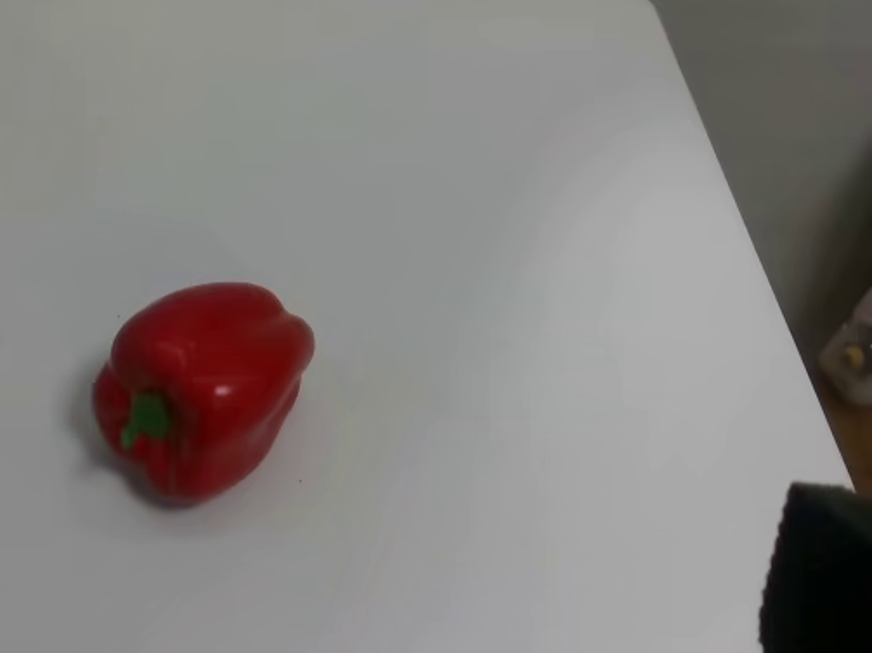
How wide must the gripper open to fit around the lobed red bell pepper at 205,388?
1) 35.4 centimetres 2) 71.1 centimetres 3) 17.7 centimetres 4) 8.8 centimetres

4

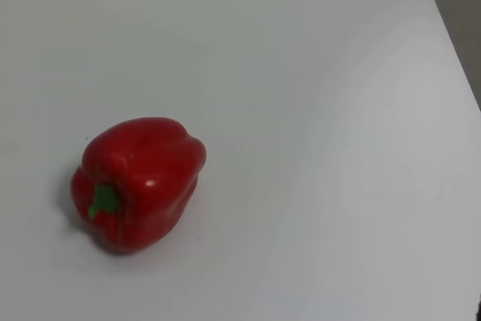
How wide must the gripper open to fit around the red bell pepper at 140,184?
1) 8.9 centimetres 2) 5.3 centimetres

1

